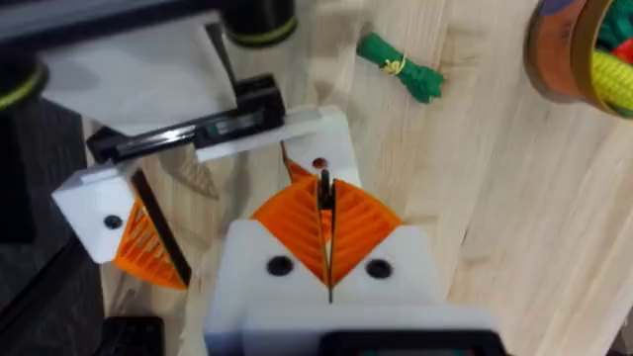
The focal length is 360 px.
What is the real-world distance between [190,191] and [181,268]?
17.0 centimetres

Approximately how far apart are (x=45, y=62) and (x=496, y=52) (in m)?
0.406

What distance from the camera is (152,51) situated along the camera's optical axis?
113mm

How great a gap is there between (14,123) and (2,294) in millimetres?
755

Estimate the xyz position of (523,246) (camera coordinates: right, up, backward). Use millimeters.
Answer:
(276, -101, -492)

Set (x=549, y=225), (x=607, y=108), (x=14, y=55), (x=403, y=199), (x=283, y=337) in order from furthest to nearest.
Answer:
(x=549, y=225), (x=403, y=199), (x=607, y=108), (x=283, y=337), (x=14, y=55)

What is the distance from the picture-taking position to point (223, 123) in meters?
0.186

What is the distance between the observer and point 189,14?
74 mm

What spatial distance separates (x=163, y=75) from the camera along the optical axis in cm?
13.0

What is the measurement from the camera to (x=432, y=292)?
4.26 inches

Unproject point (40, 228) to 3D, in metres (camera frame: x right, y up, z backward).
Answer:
(-1.061, -0.213, -1.362)

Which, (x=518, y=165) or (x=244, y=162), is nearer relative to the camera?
(x=244, y=162)

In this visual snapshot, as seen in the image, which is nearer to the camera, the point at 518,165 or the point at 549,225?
the point at 518,165

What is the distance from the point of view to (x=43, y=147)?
4.092 feet

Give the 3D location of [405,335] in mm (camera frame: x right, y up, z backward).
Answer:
(21, -40, -90)

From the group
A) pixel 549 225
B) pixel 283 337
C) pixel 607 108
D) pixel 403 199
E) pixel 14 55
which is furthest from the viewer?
pixel 549 225

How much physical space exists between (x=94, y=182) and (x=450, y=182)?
371 millimetres

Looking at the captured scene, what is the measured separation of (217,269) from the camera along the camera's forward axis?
44.6 centimetres

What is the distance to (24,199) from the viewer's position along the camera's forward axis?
4.294ft

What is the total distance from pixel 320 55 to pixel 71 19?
1.032 feet

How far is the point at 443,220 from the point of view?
1.507ft

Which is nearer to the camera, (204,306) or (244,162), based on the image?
(244,162)

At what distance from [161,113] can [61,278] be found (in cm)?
22.3
